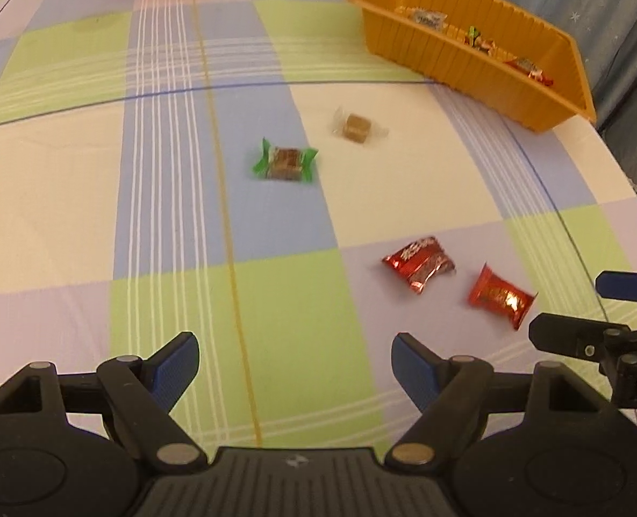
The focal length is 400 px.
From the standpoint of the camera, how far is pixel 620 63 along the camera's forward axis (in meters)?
0.92

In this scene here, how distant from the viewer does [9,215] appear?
23.3 centimetres

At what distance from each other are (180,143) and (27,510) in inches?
11.37

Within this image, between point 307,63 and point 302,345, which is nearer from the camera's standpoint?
point 302,345

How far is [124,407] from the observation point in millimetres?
73

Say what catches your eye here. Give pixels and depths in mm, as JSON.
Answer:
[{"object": "darker red packet", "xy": [418, 265], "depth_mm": 257}, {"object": "brighter red sweet", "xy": [500, 298], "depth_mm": 253}]

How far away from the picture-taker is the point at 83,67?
0.32 metres

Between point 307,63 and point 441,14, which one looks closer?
point 307,63

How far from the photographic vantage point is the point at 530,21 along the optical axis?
0.41 metres

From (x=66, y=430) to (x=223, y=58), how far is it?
1.211 ft

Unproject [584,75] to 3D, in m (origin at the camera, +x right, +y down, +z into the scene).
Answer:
(0.310, -0.205, 0.352)

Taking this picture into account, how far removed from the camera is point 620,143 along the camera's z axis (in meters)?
1.04

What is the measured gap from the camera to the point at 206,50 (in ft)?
1.15

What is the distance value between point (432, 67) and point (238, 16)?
0.23 metres

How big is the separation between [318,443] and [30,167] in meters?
0.29

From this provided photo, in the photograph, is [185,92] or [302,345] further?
[185,92]

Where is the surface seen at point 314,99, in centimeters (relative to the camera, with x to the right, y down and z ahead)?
(-0.2, -14.1, 33.8)

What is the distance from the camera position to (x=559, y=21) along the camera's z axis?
3.005 feet
